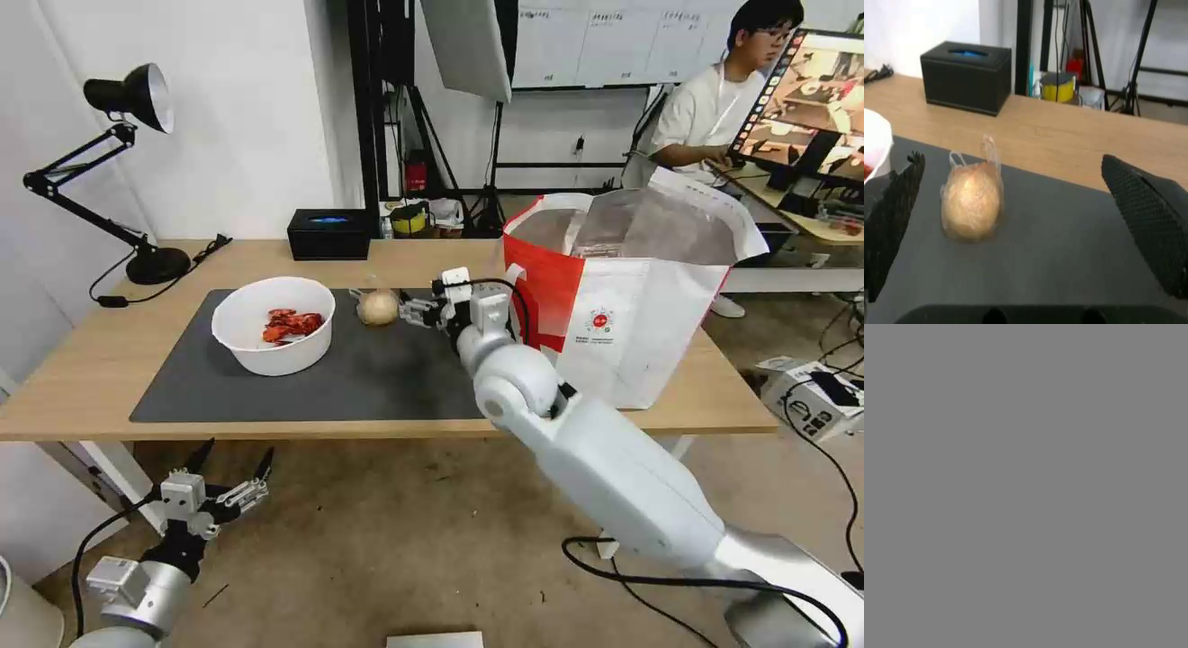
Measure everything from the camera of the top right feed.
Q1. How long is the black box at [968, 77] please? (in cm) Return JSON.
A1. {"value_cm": 22.3}

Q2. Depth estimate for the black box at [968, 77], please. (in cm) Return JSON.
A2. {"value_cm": 50.3}

